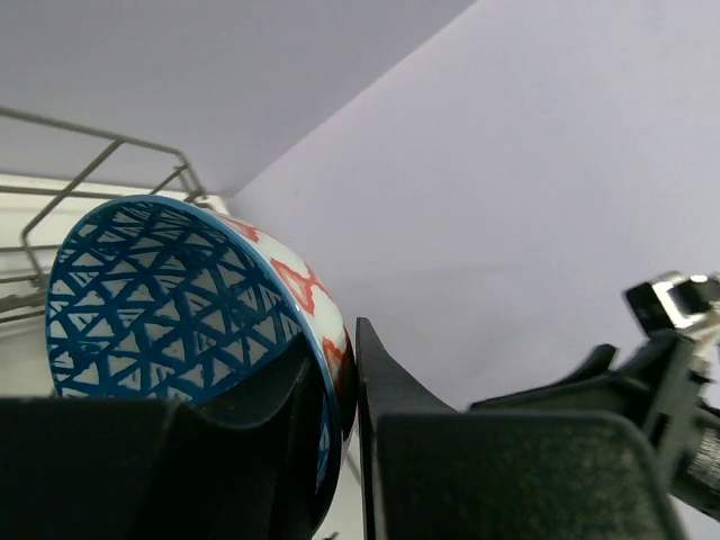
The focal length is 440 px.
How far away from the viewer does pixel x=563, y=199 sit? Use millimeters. approximately 582 millimeters
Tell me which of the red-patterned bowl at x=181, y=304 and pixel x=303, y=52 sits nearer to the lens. the red-patterned bowl at x=181, y=304
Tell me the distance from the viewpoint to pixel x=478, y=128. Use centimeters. approximately 60.8 centimeters
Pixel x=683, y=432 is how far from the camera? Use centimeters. approximately 24.3 centimeters
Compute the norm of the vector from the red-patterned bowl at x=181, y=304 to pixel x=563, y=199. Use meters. approximately 0.543 meters
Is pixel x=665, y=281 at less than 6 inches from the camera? nope
